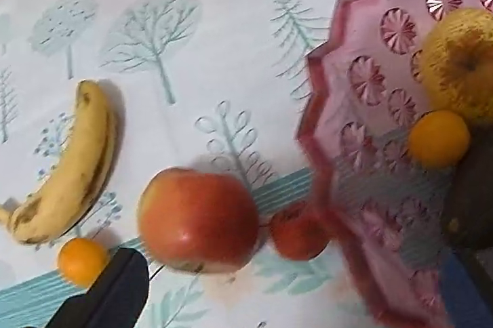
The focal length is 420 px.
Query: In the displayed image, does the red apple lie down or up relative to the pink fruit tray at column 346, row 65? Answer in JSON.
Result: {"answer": "down"}
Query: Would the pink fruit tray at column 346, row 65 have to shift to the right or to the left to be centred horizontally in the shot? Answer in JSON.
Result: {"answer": "left"}
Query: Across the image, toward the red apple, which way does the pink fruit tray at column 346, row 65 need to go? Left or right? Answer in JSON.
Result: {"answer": "left"}
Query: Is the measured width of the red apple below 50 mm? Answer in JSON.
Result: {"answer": false}
